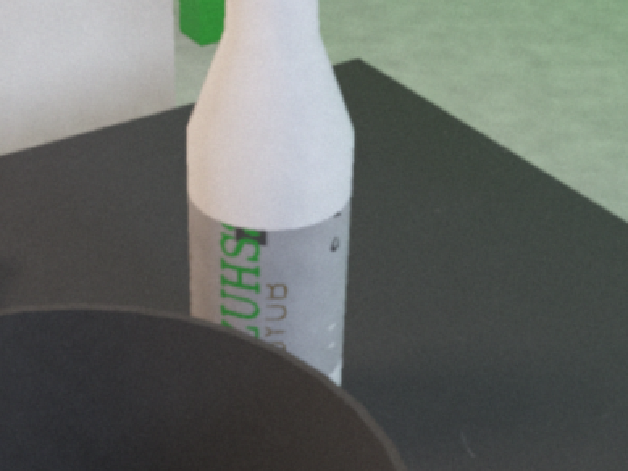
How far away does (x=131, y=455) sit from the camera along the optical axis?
42.9 cm

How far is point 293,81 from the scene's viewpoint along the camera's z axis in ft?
1.385

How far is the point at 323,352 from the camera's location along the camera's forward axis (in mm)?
482

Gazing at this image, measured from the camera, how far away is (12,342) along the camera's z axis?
401 millimetres

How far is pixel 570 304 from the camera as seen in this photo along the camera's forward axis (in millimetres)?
606

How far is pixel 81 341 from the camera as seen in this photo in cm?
40.5

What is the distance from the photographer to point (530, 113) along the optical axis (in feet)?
8.562

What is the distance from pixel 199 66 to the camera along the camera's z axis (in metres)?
2.748
